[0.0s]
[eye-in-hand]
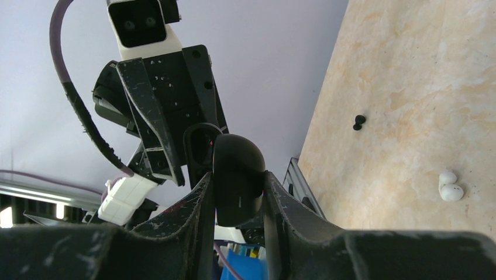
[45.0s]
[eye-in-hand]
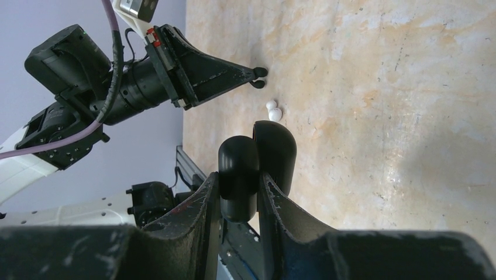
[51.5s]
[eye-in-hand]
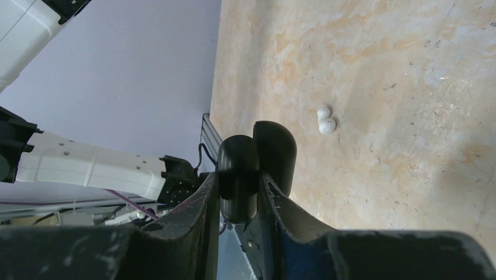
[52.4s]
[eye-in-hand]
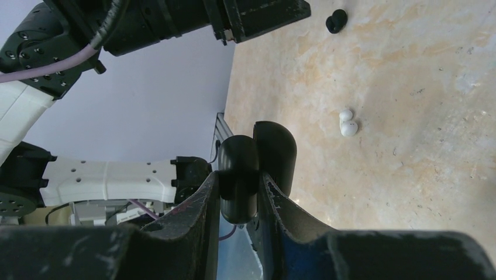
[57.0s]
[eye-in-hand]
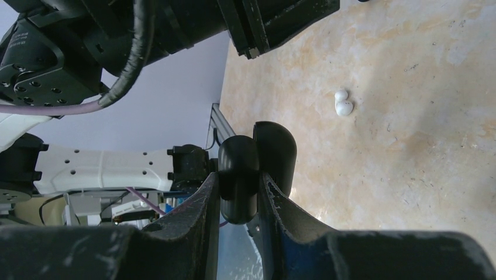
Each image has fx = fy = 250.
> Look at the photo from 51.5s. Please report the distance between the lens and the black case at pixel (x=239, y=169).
about 129 mm
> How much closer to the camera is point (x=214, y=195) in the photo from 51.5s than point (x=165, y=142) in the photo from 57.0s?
676 mm
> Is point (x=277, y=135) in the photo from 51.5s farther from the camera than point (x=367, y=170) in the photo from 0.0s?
nope
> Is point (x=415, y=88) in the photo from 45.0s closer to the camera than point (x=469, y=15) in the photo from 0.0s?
yep
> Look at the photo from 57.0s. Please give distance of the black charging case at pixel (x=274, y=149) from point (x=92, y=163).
about 365 mm
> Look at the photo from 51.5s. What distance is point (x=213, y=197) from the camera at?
about 107 mm
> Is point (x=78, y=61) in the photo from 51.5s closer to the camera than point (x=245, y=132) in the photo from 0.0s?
yep
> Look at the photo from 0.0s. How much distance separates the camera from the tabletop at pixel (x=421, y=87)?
about 306 mm
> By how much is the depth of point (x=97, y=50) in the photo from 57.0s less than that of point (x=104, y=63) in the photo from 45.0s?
104 mm
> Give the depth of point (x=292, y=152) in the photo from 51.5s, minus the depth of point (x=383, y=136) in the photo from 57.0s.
-85 mm
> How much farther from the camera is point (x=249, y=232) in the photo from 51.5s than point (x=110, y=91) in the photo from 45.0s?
154 mm
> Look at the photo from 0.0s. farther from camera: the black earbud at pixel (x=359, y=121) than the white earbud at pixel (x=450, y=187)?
yep
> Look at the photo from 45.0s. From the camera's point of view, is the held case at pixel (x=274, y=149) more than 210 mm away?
nope
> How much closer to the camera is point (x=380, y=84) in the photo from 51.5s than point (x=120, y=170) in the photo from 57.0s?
204 mm
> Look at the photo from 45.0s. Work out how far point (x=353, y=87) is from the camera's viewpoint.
about 210 mm
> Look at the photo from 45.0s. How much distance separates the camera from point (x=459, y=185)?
about 147 mm
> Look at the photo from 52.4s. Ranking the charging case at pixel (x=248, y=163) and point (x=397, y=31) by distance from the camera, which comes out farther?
point (x=397, y=31)
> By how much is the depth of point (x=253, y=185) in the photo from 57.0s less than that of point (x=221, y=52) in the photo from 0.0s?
544 mm
